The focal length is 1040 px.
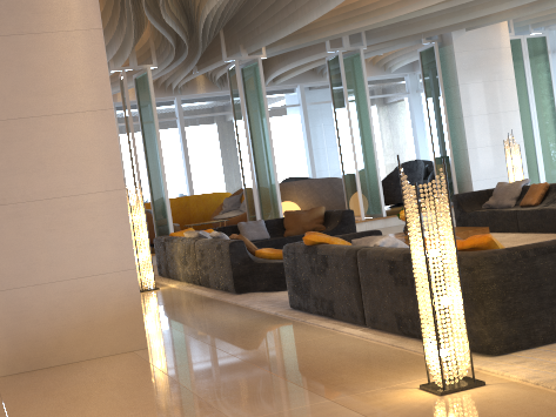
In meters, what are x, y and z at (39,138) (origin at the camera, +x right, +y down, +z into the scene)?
(-1.78, -0.53, 8.06)

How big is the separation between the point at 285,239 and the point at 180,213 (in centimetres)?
799

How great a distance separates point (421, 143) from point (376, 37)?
8353 millimetres

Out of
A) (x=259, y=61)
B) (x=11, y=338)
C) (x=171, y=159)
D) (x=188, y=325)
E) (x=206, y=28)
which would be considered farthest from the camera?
(x=171, y=159)

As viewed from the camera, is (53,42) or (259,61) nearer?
(53,42)

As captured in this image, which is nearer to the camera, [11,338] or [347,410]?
[347,410]

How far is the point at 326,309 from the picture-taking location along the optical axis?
8242 millimetres

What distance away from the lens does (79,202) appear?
8137 mm

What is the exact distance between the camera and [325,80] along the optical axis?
26.5m

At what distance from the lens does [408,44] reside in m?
21.0

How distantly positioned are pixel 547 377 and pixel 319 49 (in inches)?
649

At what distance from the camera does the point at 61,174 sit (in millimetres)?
8109

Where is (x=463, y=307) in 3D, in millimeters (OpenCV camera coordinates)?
(924, 492, 5136)

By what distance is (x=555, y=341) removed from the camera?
19.0 ft

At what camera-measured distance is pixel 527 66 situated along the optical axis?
20.6m

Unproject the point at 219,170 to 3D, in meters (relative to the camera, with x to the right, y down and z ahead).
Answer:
(-1.44, -0.94, 26.21)

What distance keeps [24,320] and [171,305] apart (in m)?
3.25

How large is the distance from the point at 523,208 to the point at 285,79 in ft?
39.6

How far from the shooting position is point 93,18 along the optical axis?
8.19 m

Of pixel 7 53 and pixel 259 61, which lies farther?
pixel 259 61

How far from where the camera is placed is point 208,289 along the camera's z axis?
1222 cm

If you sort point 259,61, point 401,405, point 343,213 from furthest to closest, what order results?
point 259,61, point 343,213, point 401,405

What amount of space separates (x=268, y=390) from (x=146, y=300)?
652 centimetres
